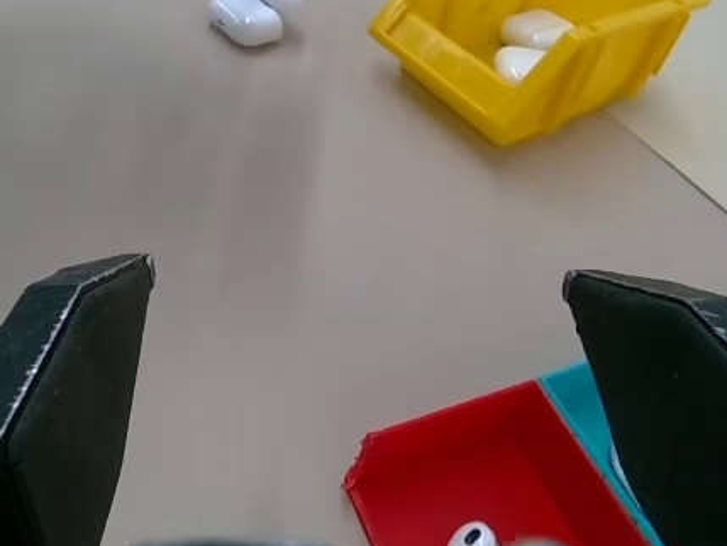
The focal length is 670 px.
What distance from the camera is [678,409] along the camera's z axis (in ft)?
0.255

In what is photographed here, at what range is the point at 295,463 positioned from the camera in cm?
23.8

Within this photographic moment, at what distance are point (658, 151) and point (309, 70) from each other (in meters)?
0.216

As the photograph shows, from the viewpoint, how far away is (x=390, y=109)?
0.390m

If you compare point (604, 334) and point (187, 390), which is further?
point (187, 390)

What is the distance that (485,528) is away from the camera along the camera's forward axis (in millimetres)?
226

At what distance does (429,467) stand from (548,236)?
0.483 ft

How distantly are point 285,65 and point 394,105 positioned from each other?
0.072 meters

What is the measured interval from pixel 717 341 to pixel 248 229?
0.254m

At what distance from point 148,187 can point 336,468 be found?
161 millimetres

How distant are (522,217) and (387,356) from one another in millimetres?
119

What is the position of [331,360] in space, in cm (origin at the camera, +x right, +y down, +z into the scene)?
(-1.3, 3.5, 27.0)

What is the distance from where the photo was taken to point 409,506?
0.776 feet

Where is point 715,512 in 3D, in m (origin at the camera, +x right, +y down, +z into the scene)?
(0.036, 0.025, 0.072)

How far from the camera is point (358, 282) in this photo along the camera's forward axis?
30.0 centimetres

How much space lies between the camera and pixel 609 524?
0.750ft

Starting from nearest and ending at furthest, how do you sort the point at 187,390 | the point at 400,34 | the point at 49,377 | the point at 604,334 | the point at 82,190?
the point at 49,377, the point at 604,334, the point at 187,390, the point at 82,190, the point at 400,34

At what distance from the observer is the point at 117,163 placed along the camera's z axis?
0.319 m

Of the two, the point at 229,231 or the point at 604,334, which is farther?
the point at 229,231

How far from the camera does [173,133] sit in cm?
34.1

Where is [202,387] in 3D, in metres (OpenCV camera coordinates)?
(-0.061, 0.043, 0.250)

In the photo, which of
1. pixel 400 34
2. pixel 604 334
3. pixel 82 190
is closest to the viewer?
pixel 604 334

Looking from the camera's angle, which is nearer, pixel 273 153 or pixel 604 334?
pixel 604 334
